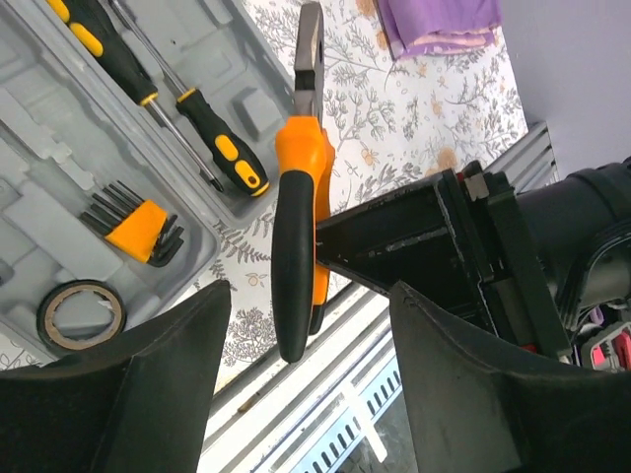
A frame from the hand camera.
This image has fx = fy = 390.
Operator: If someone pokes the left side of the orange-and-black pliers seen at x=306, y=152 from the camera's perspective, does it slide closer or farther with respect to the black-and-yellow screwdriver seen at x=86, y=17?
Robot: farther
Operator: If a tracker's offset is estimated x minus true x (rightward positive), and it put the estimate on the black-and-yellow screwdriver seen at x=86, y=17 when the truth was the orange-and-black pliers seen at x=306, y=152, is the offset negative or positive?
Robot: negative
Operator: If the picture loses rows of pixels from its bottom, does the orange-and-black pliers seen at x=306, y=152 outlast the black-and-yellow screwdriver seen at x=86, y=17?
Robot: no
